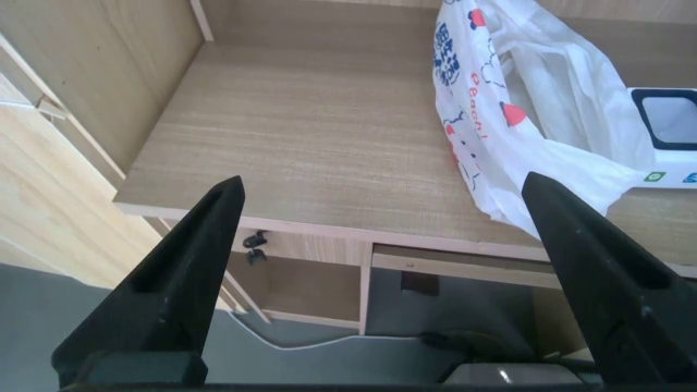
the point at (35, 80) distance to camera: 35 centimeters
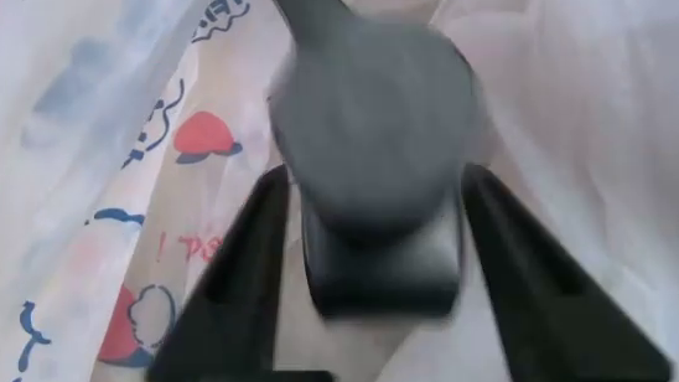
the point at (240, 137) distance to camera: 19 centimeters
